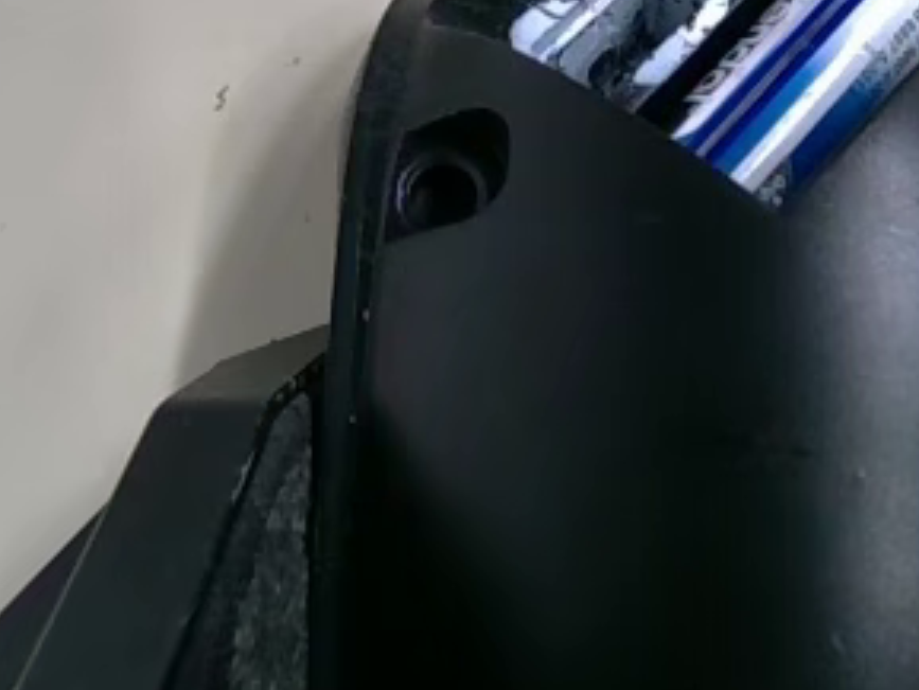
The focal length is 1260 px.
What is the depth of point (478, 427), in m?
0.077
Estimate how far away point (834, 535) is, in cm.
7.5
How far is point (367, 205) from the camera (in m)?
0.084
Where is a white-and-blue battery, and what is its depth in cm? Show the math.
Location: (847, 33)
Edge pixels: (769, 7), (875, 107)
Apparent size = √((875 - 769)² + (107 - 7)²) = 146 px
Physical size ≈ 1.1 cm
Distance from the camera = focal length · physical size / apparent size = 1260 · 1.1 / 146 = 9.5 cm
